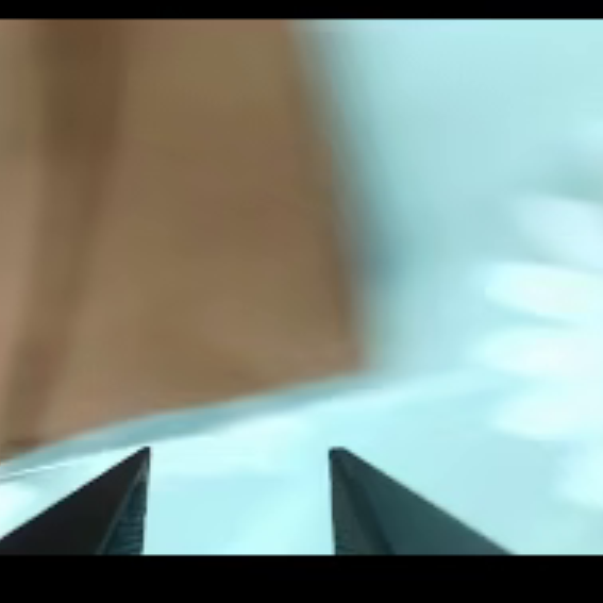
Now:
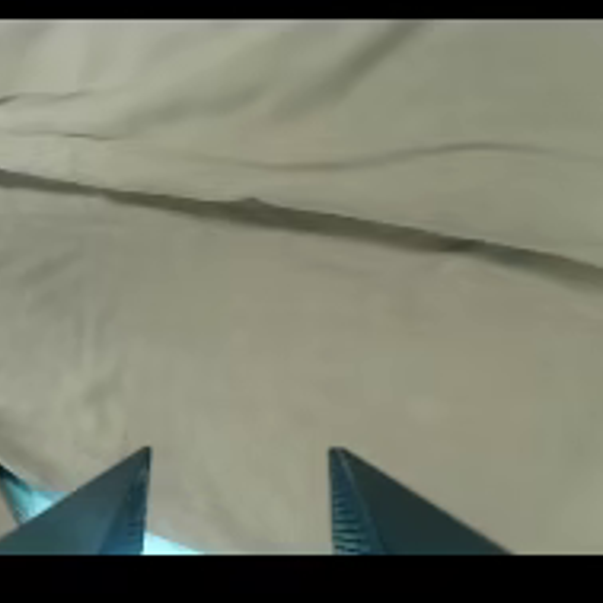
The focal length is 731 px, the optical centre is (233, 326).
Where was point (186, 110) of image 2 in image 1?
out of view
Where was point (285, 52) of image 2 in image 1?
out of view
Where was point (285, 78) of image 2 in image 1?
out of view
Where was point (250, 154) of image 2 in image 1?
out of view
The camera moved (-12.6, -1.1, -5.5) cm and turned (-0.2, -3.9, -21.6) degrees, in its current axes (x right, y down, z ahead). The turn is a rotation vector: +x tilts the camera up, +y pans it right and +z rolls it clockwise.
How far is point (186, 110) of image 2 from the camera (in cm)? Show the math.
Same point in image 1: out of view, so can't triangulate
Estimated depth ≈ 42.5 cm
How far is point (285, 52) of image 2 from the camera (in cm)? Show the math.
Same point in image 1: out of view, so can't triangulate
Estimated depth ≈ 38.7 cm
